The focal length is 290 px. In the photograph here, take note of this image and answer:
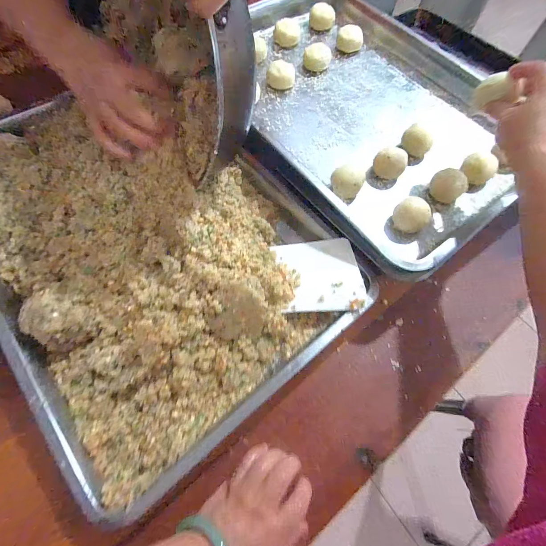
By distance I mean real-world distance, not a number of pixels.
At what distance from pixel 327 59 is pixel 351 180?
31.2cm

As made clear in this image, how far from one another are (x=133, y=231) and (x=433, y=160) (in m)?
0.460

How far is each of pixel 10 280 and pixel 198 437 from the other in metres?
0.320

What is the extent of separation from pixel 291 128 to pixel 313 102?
8.0cm

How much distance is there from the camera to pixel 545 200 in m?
0.273

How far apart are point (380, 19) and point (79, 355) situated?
2.721 feet

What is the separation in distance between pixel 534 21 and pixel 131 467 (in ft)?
8.426

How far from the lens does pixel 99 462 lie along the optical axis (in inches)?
11.86

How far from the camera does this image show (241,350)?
357 millimetres

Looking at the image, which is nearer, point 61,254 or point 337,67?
point 61,254

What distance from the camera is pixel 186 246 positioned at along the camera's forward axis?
0.359 meters

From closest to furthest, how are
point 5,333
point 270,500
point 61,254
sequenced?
point 270,500
point 5,333
point 61,254

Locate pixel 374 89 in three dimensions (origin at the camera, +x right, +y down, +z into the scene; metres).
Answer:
(0.187, -0.336, 0.539)

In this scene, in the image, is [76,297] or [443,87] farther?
[443,87]

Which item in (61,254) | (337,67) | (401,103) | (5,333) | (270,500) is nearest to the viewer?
(270,500)

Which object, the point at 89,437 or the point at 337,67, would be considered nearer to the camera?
the point at 89,437

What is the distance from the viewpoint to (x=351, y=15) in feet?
2.054

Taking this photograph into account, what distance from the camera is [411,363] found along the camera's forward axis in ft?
1.233

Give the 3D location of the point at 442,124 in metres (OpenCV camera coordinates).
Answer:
(0.282, -0.247, 0.490)

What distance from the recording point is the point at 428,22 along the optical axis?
850 millimetres

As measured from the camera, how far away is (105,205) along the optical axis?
392 millimetres

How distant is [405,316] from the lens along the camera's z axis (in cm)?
40.0

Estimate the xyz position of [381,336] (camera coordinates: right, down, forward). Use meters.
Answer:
(0.145, 0.085, 0.394)
